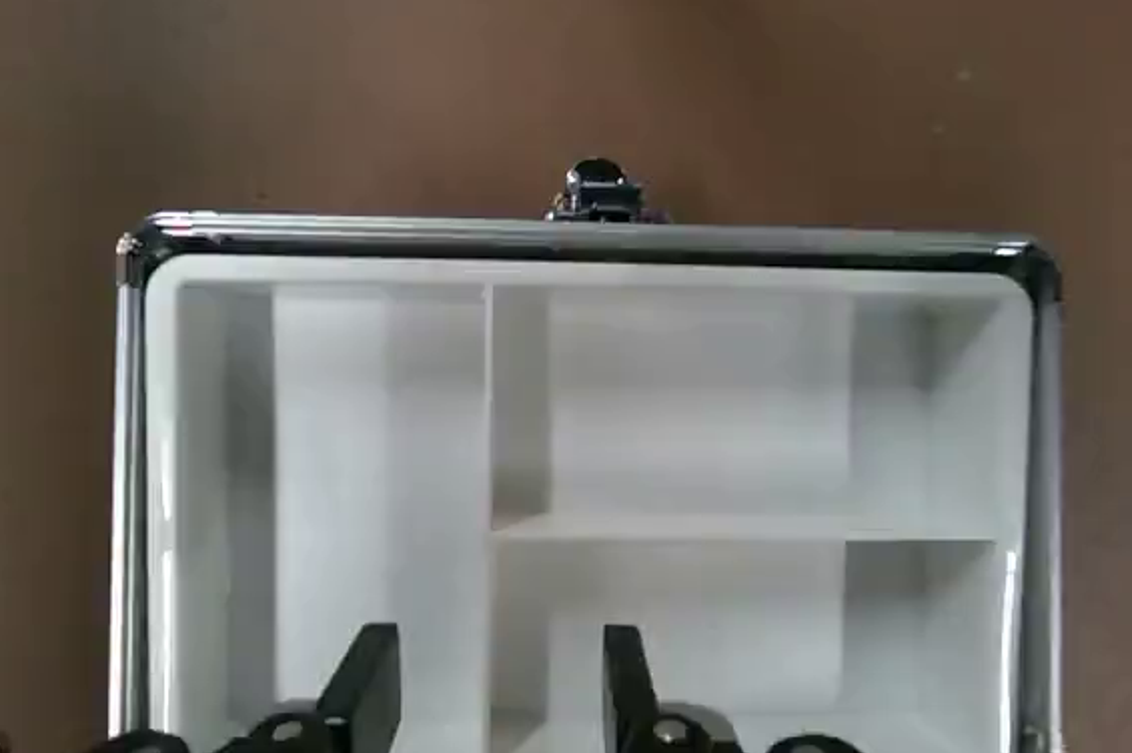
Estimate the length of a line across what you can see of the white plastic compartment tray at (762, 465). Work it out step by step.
True size ≈ 23.1 cm
Edge pixels: (149, 524), (1020, 542)
Size in pixels = √((1020 − 149)² + (542 − 524)²) = 871 px
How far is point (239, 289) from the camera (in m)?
0.217
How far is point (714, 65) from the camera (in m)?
0.326
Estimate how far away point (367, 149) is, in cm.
31.6
